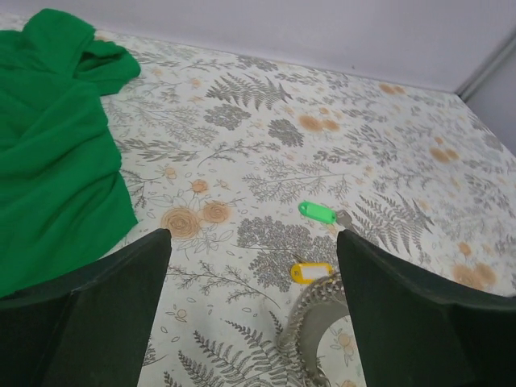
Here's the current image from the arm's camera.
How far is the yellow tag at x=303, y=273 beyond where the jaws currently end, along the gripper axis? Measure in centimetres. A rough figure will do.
7 cm.

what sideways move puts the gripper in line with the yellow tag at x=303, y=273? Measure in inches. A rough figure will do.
Right 2 in.

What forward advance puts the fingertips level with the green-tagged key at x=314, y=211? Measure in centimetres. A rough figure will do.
15 cm.

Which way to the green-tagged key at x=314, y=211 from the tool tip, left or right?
Right.

